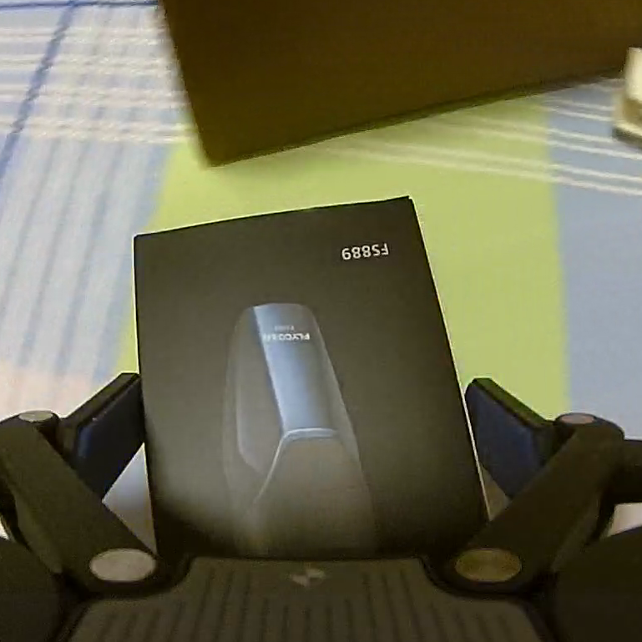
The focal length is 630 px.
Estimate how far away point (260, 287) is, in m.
0.138
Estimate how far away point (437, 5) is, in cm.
17.1
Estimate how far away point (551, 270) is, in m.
0.205
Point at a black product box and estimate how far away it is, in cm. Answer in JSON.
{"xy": [306, 419], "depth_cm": 12.0}
